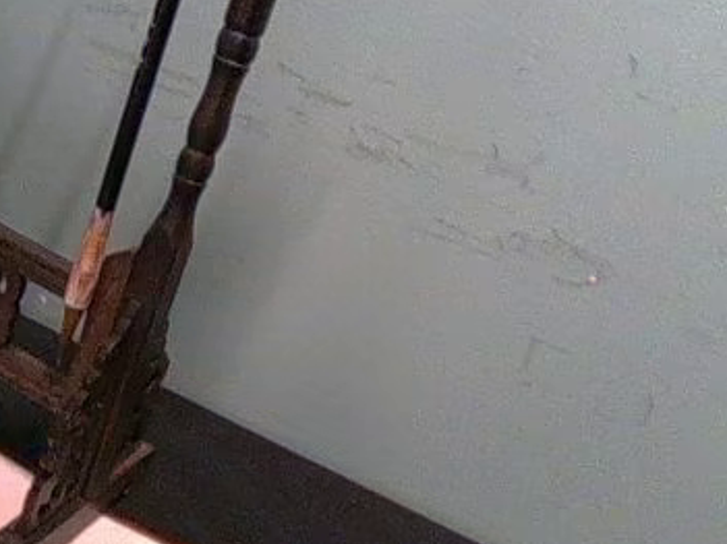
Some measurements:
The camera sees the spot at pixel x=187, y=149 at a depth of twenty-seven centimetres.
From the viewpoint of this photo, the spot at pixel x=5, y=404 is thirty-seven centimetres away.
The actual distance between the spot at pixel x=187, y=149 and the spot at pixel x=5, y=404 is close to eighteen centimetres.
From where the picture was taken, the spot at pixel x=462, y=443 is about forty-two centimetres away.
